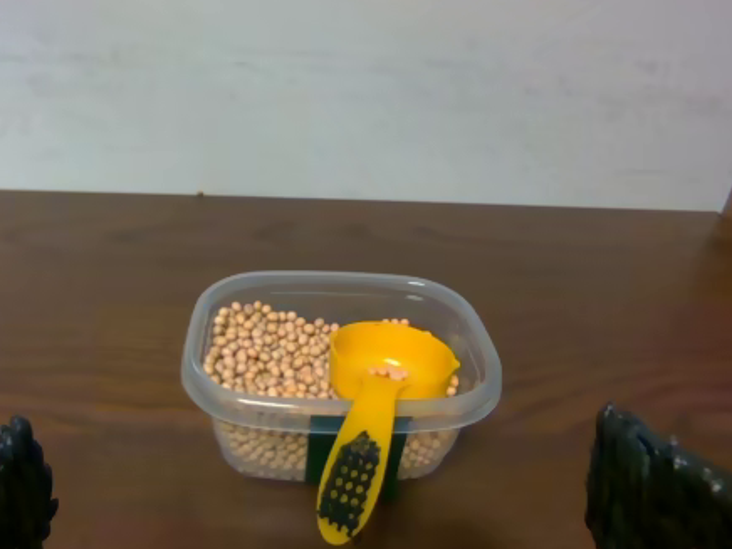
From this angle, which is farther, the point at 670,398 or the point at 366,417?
the point at 670,398

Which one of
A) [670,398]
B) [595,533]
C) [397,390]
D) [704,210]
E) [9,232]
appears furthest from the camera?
[704,210]

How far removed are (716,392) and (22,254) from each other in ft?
1.838

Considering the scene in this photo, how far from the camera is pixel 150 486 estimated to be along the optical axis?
0.271 m

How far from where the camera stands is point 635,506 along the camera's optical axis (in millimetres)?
80

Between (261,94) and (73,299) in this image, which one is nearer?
(73,299)

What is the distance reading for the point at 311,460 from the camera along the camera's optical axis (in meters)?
0.267

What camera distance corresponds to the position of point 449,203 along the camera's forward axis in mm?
653

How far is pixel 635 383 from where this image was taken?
406 millimetres

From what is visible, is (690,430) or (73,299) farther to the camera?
(73,299)

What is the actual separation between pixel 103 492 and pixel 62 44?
434mm

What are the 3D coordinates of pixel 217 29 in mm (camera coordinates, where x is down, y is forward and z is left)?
(-237, 515, 144)

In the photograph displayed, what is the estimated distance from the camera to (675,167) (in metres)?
0.691

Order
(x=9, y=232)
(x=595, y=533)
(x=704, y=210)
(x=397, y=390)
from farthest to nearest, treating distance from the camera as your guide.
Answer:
(x=704, y=210)
(x=9, y=232)
(x=397, y=390)
(x=595, y=533)

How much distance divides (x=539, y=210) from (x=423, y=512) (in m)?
0.467

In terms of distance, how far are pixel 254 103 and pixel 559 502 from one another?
17.70 inches

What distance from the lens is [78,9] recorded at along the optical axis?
48.2 centimetres

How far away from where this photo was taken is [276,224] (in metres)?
0.554

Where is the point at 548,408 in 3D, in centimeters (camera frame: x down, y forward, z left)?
(8.8, 36.9, -11.7)

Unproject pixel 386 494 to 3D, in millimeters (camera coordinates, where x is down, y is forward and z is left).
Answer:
(114, 284, -10)

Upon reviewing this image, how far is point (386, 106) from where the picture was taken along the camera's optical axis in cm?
58.6

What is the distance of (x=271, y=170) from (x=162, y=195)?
0.124 metres

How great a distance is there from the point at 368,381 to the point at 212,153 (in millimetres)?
400
